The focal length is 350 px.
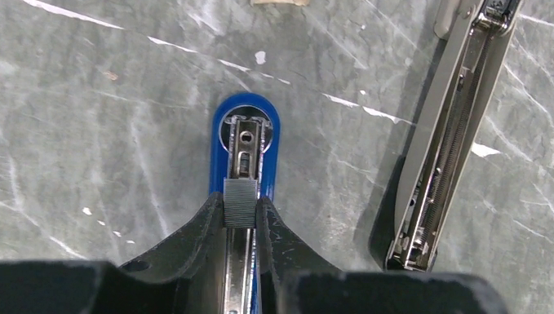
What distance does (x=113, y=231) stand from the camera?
191 millimetres

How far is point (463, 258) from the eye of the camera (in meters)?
0.217

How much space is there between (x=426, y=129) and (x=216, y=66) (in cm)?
11.7

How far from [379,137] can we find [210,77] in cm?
10.2

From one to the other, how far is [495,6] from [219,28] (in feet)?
0.468

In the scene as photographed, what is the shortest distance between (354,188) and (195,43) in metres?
0.121

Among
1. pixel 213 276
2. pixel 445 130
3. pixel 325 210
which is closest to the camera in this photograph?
pixel 213 276

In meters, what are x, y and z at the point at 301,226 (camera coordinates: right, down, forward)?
(0.014, 0.040, 0.204)

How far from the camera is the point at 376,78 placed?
204 mm

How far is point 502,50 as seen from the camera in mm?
184

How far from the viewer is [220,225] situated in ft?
0.372

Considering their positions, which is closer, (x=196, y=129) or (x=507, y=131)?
(x=196, y=129)

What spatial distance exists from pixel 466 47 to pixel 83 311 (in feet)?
0.672

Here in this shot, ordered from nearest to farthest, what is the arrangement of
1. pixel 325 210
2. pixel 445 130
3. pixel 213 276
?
1. pixel 213 276
2. pixel 445 130
3. pixel 325 210

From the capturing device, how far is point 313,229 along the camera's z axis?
0.671 feet

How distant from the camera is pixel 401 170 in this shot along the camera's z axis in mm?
209

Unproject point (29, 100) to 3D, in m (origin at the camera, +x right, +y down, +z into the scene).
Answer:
(-0.133, -0.030, 0.182)

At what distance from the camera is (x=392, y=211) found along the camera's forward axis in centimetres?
20.9

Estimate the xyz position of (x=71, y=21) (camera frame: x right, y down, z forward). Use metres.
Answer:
(-0.110, -0.073, 0.182)

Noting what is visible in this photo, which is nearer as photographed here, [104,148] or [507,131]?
[104,148]

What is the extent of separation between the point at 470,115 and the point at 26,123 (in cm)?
23.4

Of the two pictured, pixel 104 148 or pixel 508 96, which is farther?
pixel 508 96

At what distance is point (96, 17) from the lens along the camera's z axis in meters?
0.184
